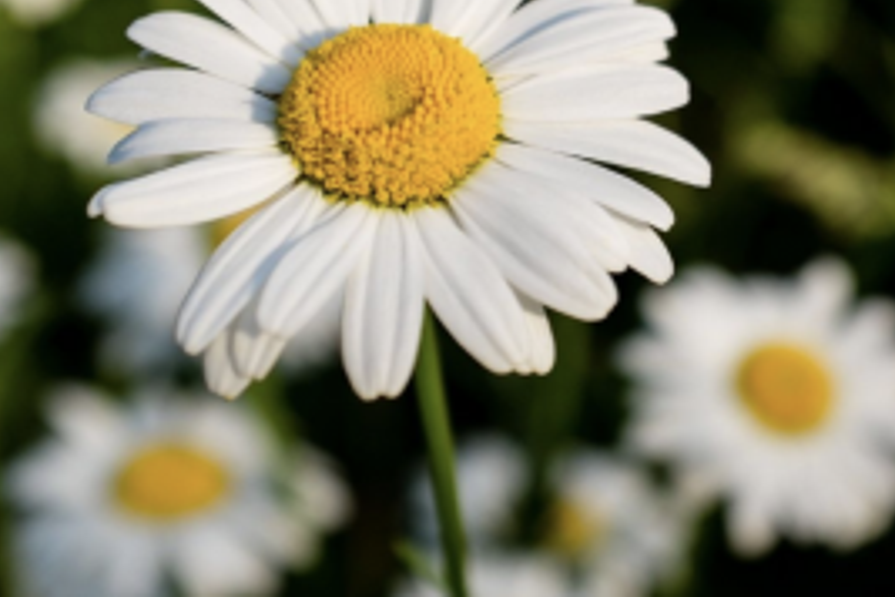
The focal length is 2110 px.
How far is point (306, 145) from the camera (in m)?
0.17
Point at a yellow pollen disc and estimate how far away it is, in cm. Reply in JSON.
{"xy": [390, 115], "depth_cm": 16.9}
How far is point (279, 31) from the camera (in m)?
0.18
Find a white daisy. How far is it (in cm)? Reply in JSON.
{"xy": [400, 139], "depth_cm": 16.9}
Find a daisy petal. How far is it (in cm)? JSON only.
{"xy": [618, 145], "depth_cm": 17.0}
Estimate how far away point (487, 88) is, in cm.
17.6
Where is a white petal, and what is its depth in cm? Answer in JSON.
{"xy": [196, 189], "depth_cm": 16.4}
